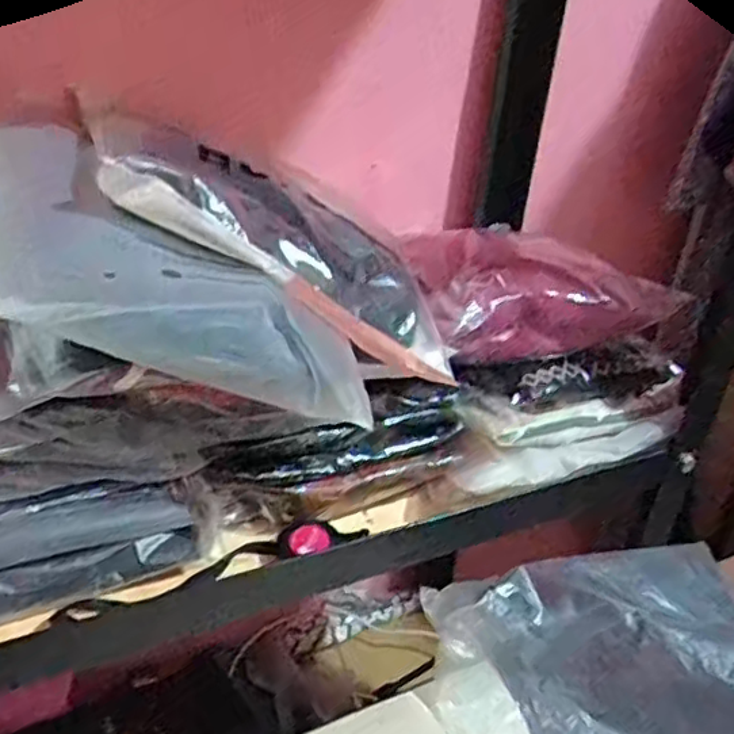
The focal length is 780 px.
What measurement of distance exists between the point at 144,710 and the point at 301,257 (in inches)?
32.81

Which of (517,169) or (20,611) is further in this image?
(517,169)

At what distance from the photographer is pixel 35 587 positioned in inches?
23.09

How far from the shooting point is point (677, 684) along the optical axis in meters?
0.716

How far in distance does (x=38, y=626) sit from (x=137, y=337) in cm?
25.6

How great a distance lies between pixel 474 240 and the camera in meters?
0.781

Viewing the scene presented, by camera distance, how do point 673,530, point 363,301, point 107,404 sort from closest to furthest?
point 107,404
point 363,301
point 673,530

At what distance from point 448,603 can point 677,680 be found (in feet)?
0.720

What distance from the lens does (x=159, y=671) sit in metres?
1.156

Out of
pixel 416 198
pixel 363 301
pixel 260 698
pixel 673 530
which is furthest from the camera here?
pixel 260 698

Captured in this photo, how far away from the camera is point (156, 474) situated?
24.24 inches

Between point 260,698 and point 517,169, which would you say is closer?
point 517,169

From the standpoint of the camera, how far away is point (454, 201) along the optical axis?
98.7cm

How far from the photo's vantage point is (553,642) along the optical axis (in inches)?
30.00

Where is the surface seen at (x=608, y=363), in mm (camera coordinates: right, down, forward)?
(238, -3, 767)

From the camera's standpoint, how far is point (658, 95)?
1.084 metres

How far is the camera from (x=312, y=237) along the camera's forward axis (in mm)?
609

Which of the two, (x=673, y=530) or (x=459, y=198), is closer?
(x=673, y=530)

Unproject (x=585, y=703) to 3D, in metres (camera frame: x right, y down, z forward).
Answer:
(0.206, 0.318, 0.736)

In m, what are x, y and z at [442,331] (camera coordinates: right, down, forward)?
(0.066, -0.031, 0.681)

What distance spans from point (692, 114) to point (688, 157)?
6.1 centimetres

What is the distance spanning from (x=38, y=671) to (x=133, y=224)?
79.2 centimetres

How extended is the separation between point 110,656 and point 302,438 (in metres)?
0.661
